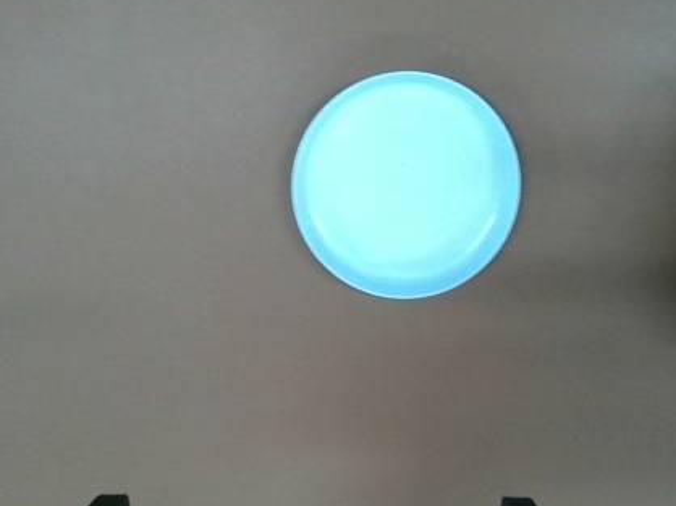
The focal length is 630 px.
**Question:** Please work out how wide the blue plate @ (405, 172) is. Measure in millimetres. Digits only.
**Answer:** 186

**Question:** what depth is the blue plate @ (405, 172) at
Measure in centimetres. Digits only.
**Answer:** 52.4

